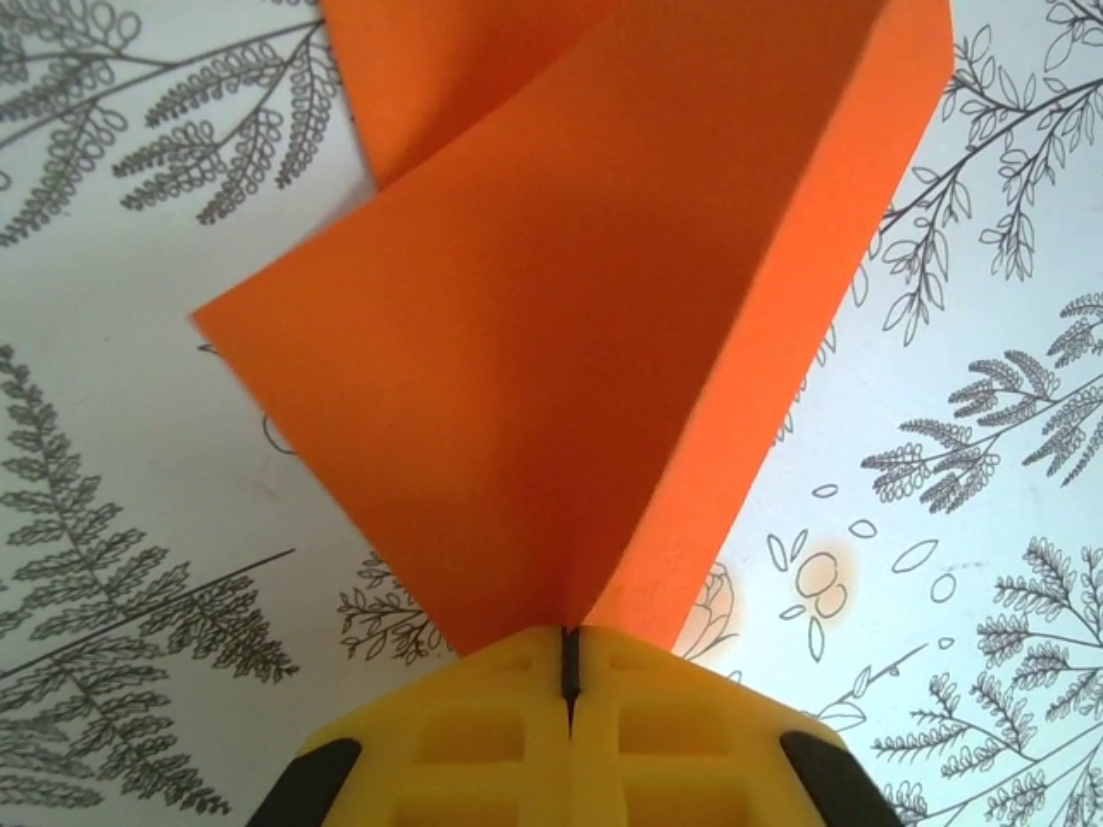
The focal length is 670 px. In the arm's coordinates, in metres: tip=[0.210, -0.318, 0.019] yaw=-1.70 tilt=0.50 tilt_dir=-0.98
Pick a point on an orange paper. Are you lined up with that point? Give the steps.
Orange paper: pixel (535, 362)
Where the gripper would land: (555, 643)
Error right in the picture ~ -0.003 m
Error up in the picture ~ 0.042 m
Picture right, in the arm's axes = (cos(yaw), sin(yaw)) = (cos(-1.70), sin(-1.70)) = (-0.129, -0.992)
Picture up, in the arm's axes = (-sin(yaw), cos(yaw)) = (0.992, -0.129)
Move = error right * picture right + error up * picture up = -0.003 * (-0.129, -0.992) + 0.042 * (0.992, -0.129) = (0.042, -0.002) m
Target = tip + move = (0.210, -0.318) + (0.042, -0.002) = (0.252, -0.320) m
Distance to move = sqrt(0.042**2 + (-0.002)**2) = 0.042 m
Lined up (within 0.02 m)? 0.042 >= 0.02, so no
